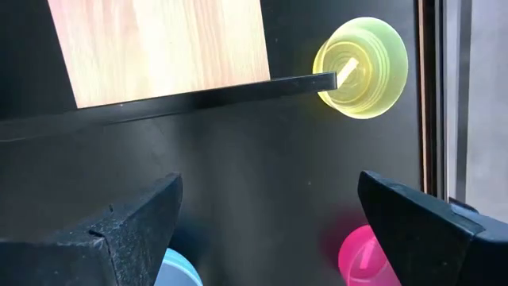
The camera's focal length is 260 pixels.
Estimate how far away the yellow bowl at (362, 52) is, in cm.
32.4
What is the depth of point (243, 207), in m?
0.340
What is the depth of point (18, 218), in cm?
28.5
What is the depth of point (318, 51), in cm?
32.9
